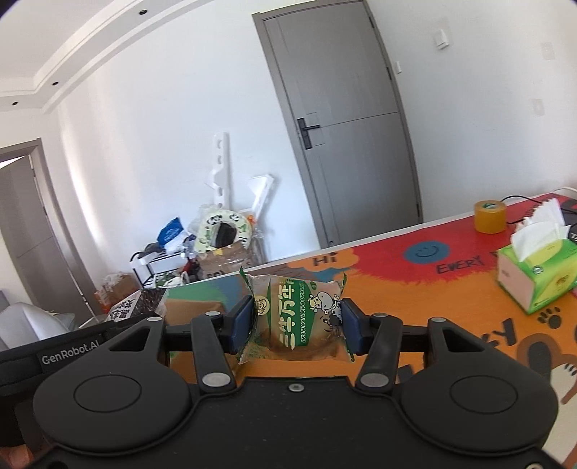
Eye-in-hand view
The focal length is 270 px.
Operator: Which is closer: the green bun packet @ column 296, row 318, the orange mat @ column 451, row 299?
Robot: I'd say the green bun packet.
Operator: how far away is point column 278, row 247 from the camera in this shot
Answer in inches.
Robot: That's 83.3 in.
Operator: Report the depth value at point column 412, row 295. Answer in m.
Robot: Depth: 0.382 m.
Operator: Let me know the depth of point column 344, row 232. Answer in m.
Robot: 2.060 m, roughly.
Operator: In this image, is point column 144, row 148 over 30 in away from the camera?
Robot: yes
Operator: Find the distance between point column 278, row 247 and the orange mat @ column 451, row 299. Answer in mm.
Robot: It comes to 1815 mm.
